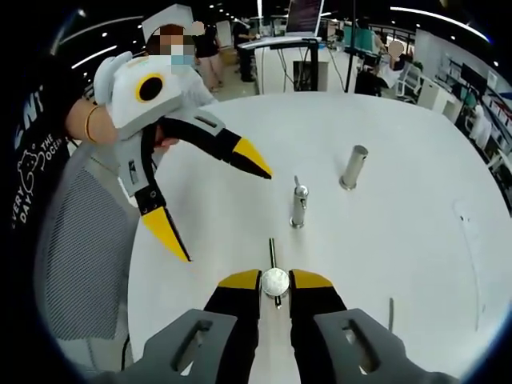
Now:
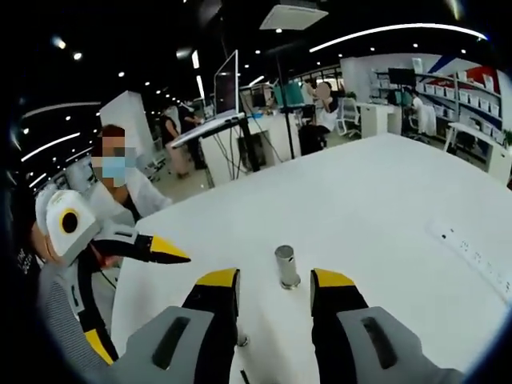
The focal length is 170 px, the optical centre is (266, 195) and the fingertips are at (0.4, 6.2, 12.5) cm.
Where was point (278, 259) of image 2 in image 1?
[353, 153]
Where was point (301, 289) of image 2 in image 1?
[355, 193]
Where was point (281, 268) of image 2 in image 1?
[350, 164]
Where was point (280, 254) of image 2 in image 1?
[356, 150]
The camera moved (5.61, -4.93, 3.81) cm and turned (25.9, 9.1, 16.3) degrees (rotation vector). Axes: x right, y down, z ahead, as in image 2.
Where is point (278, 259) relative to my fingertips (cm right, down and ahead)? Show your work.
Same point in image 1: (353, 153)
Lens distortion: too large to triangulate
Estimated depth ~ 15.8 cm
Right of the camera ~ 1.2 cm
Down from the camera ~ 6.3 cm
Offset = (right, down, depth) - fingertips = (1.2, 6.3, 15.8) - (0.4, 6.2, 12.5) = (0.8, 0.1, 3.3) cm
Between the fingers? no
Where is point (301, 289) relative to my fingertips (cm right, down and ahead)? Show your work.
Same point in image 1: (355, 193)
Lens distortion: too large to triangulate
Estimated depth ~ 18.2 cm
Right of the camera ~ 4.3 cm
Down from the camera ~ 11.4 cm
Offset = (right, down, depth) - fingertips = (4.3, 11.4, 18.2) - (0.4, 6.2, 12.5) = (3.9, 5.2, 5.7) cm
Between the fingers? no
